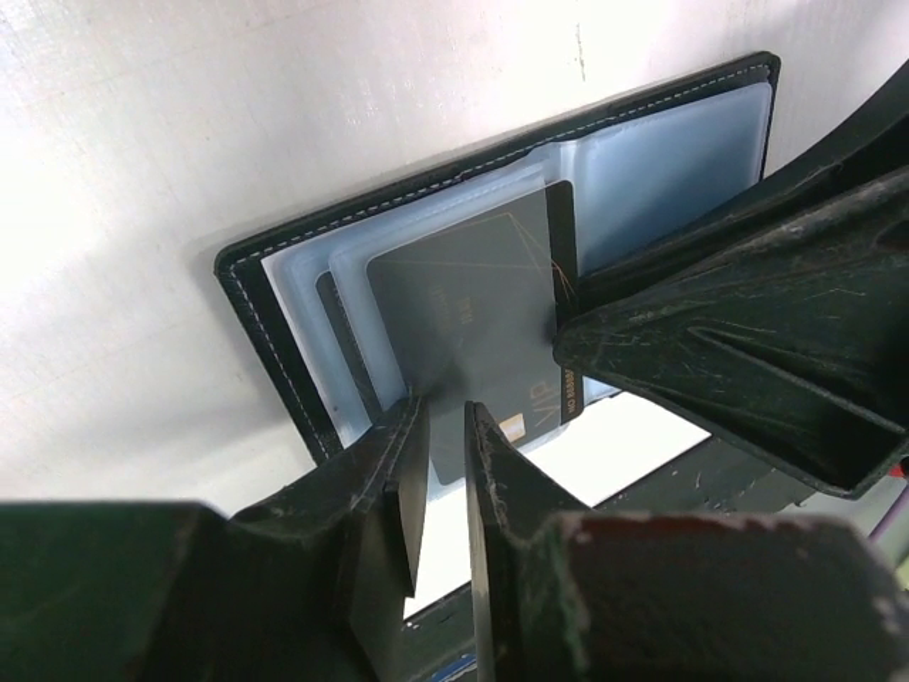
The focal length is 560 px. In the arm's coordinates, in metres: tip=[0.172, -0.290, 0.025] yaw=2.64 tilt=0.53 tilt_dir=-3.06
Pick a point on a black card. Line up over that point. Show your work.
Black card: at (475, 297)
Where the gripper would land: (438, 399)
Offset right in the picture ≈ 0.010 m
Offset up in the picture ≈ 0.029 m
Picture right, in the arm's axes = (cos(yaw), sin(yaw)) = (cos(2.64), sin(2.64)) = (-0.877, 0.481)
Picture up, in the arm's axes = (-sin(yaw), cos(yaw)) = (-0.481, -0.877)
Move = offset right × picture right + offset up × picture up = 0.010 × (-0.877, 0.481) + 0.029 × (-0.481, -0.877) = (-0.023, -0.021) m
Target = tip + move = (0.172, -0.290) + (-0.023, -0.021) = (0.149, -0.311) m
Length of the move = √((-0.023)² + (-0.021)²) = 0.031 m
Lined up before moving (within 0.02 m)? 0.031 ≥ 0.02, so no
